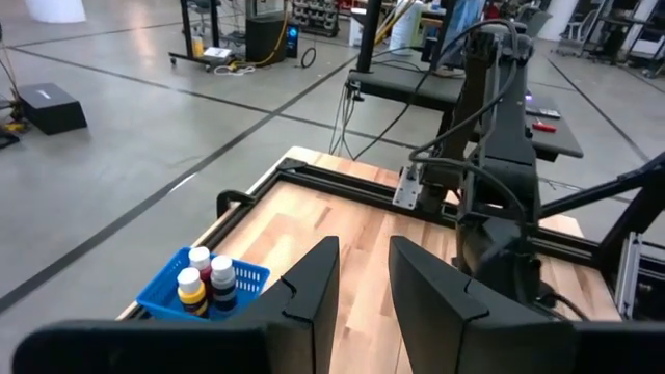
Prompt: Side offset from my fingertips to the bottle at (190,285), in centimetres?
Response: The sideways correction needed to align the end effector with the bottle at (190,285) is 20.0 cm to the left.

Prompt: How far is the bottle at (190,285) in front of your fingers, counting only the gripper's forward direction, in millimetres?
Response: Along where the gripper points, the separation between its tips and the bottle at (190,285) is 271 mm.

